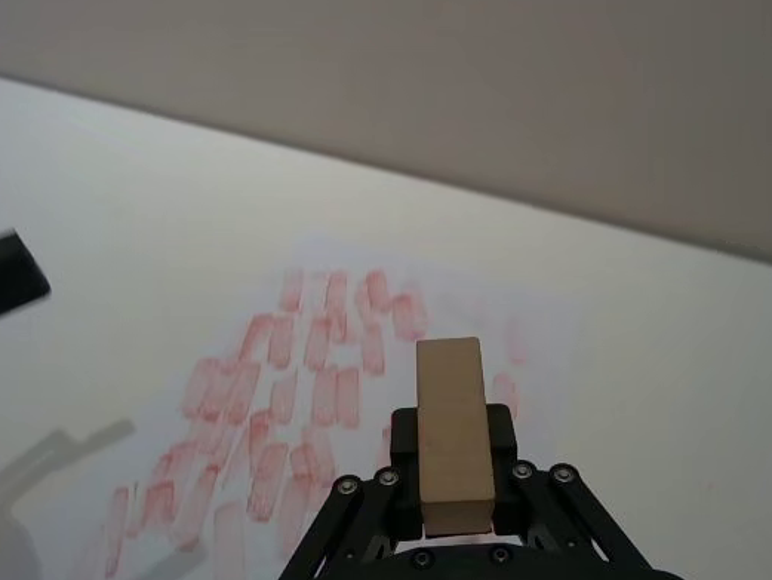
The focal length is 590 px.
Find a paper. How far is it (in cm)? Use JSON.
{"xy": [185, 522], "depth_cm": 26.8}
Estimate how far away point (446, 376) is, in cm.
16.2
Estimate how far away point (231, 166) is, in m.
0.48
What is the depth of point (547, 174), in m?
0.44
